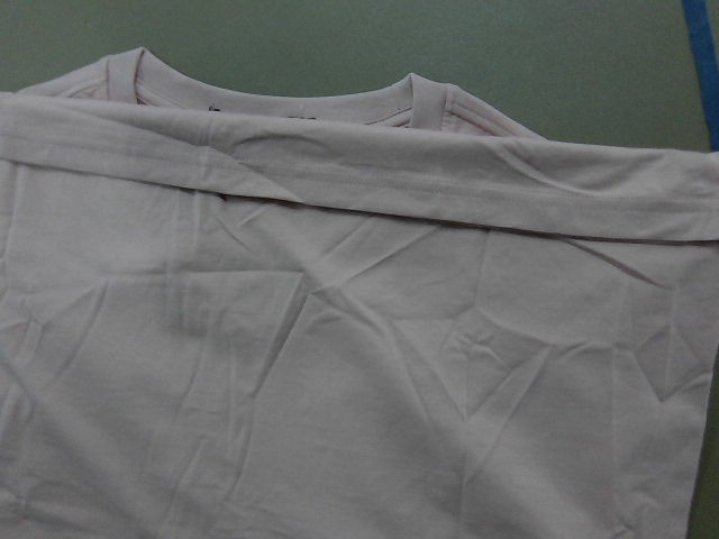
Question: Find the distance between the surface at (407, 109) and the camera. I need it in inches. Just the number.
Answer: 10.5

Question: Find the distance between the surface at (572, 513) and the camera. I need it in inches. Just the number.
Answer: 9.9

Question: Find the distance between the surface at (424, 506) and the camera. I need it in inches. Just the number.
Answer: 10.4

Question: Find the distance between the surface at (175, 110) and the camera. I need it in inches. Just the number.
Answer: 11.2

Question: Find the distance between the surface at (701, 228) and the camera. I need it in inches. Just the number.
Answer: 9.5

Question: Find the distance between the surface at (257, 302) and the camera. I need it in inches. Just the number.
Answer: 10.9

